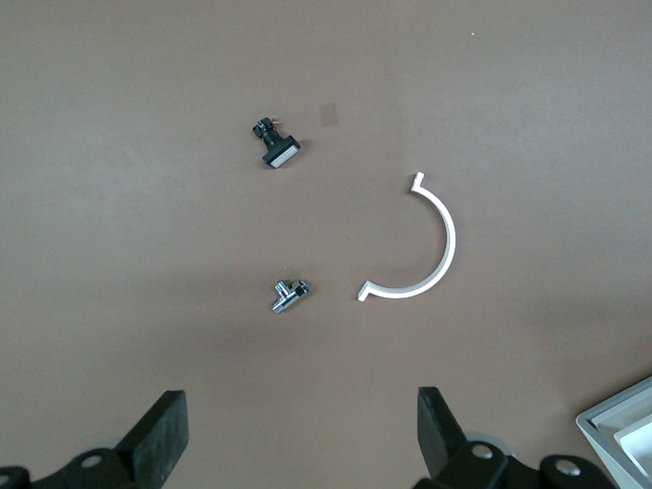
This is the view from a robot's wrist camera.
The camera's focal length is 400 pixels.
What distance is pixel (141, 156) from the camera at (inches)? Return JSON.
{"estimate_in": 23}

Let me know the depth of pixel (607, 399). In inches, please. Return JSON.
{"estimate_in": 22}

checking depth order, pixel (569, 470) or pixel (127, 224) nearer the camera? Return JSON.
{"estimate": "pixel (569, 470)"}

